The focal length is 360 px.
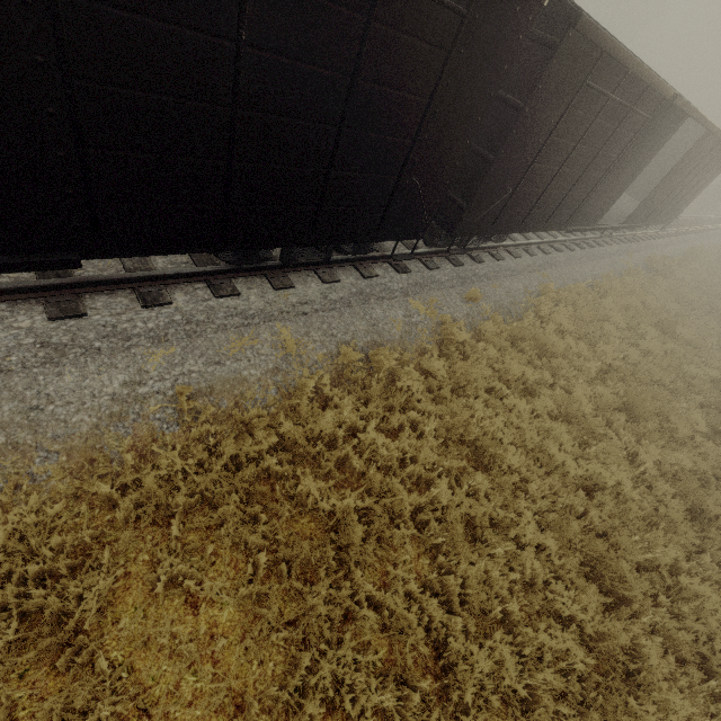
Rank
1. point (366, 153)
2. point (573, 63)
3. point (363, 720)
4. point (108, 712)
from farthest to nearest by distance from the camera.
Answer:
point (573, 63), point (366, 153), point (363, 720), point (108, 712)

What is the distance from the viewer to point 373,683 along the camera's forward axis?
136 inches

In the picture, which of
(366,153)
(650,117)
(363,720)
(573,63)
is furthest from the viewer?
(650,117)

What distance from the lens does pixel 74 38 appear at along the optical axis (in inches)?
105

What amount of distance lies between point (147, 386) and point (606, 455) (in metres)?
7.87

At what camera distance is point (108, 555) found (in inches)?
132

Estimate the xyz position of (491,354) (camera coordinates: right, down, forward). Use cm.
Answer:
(285, -13, 783)

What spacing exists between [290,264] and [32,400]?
13.8 ft

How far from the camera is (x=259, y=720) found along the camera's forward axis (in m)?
3.32

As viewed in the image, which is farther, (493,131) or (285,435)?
(493,131)

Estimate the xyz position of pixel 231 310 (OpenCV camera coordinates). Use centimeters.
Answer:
(-205, -80, 573)

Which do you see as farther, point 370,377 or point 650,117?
point 650,117

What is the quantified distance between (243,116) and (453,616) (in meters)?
5.94

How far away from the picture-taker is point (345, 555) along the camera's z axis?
168 inches

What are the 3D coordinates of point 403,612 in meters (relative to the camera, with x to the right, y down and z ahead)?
(0.47, 2.71, 3.88)

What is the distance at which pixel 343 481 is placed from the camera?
5156 mm

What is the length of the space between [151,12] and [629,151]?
11.3 meters

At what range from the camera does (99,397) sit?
13.9 feet

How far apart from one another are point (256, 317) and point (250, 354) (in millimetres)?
784

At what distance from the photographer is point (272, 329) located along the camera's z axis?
5.93 metres

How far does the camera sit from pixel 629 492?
6.64 meters

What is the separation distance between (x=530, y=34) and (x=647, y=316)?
34.6 ft

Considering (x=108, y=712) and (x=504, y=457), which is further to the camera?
(x=504, y=457)
